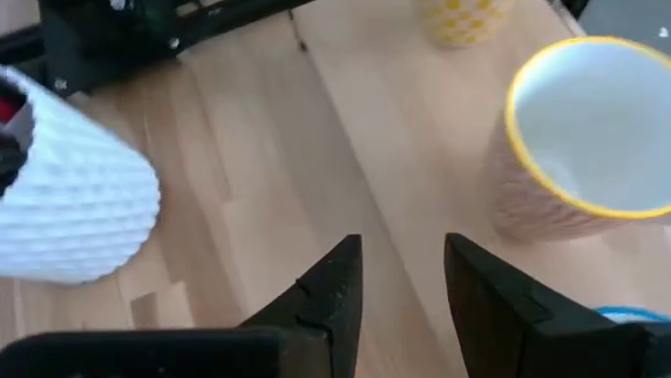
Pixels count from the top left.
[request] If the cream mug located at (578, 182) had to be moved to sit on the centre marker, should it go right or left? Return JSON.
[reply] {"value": "left"}
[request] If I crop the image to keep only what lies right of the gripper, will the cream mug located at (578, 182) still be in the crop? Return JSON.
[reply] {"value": "yes"}
